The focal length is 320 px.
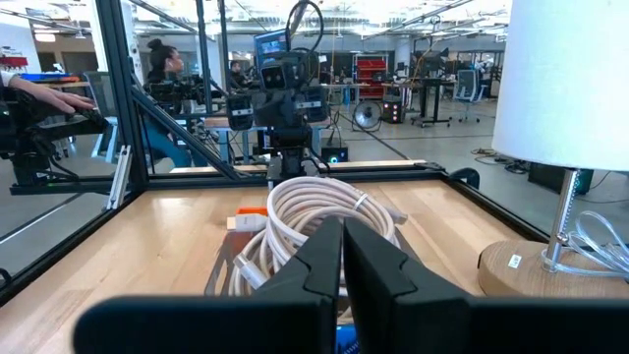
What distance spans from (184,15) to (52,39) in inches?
74.55

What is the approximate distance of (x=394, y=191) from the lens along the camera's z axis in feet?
2.358

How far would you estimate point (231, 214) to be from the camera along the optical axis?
1.996 ft

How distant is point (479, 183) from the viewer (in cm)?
74.7

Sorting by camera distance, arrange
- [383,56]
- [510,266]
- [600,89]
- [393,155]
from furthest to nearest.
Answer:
[383,56]
[393,155]
[510,266]
[600,89]

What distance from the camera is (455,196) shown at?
2.225 ft

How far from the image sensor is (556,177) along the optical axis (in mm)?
3030

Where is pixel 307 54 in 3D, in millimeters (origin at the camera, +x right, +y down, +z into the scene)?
(-11, -221, 583)

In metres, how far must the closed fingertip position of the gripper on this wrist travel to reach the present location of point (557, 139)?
0.266

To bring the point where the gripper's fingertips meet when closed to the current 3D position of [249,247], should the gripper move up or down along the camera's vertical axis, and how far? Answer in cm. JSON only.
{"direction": "down", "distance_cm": 4.8}

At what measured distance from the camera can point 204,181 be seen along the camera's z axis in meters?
0.756

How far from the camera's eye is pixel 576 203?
277.3cm

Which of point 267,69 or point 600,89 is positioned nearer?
point 600,89

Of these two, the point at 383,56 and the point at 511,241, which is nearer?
the point at 511,241

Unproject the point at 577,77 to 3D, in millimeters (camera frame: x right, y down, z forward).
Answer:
(217, -81, 259)

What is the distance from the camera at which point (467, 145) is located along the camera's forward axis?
4426mm

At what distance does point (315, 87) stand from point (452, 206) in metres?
0.352

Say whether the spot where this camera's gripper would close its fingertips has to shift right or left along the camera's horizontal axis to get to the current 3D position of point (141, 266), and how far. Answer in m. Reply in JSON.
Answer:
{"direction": "left", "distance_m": 0.252}

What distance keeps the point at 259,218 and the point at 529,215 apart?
2.876 metres

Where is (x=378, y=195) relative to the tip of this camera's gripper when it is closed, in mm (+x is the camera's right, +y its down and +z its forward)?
(132, 24, 584)

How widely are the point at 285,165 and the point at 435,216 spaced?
349 mm

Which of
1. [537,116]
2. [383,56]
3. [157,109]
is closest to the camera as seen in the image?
[537,116]

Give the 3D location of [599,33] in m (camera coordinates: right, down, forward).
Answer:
(0.222, -0.110, 0.246)

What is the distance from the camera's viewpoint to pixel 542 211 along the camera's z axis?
8.578 feet

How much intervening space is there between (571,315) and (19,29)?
19.581 ft

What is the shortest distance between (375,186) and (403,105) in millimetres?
4594

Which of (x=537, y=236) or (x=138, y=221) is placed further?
(x=138, y=221)
